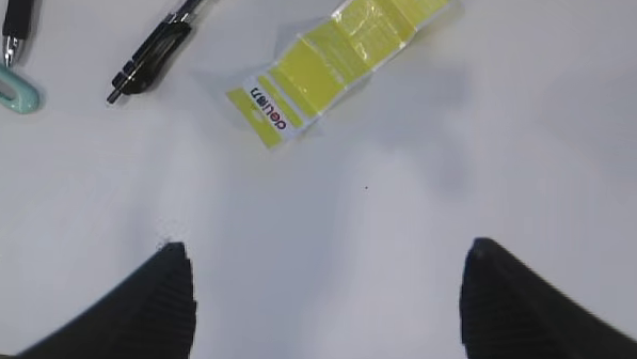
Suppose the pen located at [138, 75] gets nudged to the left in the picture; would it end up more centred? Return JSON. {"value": "no"}
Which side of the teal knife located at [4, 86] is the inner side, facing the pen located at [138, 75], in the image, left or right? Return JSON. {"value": "right"}
